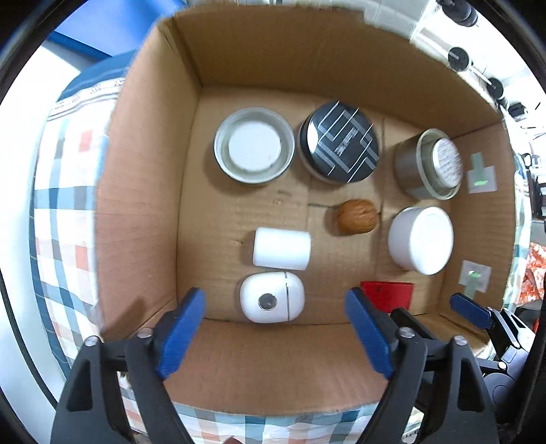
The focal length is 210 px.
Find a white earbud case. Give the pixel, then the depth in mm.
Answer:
(272, 302), 166 mm

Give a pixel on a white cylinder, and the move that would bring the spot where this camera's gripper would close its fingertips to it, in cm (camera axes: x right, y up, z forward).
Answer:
[282, 248], offset (0.7, 2.2, 2.7)

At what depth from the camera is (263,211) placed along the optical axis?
0.185 meters

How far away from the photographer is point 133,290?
108 mm

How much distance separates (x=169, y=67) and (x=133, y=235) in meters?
0.122

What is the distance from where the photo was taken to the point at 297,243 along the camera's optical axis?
0.159m

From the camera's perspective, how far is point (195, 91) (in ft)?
0.518

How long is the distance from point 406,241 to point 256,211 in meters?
0.140

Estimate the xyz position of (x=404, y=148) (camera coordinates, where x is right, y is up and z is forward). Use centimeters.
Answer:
(13.1, 8.4, 16.9)

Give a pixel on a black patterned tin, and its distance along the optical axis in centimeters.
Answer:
(340, 142), 15.8 centimeters

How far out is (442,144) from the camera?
0.437 feet

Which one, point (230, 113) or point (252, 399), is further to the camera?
point (230, 113)

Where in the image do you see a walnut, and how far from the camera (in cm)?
(358,216), 17.0 cm

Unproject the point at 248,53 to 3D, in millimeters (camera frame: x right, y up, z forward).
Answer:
(-21, 144, 123)

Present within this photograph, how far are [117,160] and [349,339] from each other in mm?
225

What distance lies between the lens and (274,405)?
0.307 ft

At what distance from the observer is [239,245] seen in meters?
0.185

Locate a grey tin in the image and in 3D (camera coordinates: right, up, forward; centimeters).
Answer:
(430, 164), at (13.6, 5.9, 13.8)

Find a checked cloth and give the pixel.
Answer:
(65, 191)

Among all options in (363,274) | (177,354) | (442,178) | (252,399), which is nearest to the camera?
(177,354)

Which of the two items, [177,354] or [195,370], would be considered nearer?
[177,354]

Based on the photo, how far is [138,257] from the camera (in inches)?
4.56

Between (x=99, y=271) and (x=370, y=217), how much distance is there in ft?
0.656
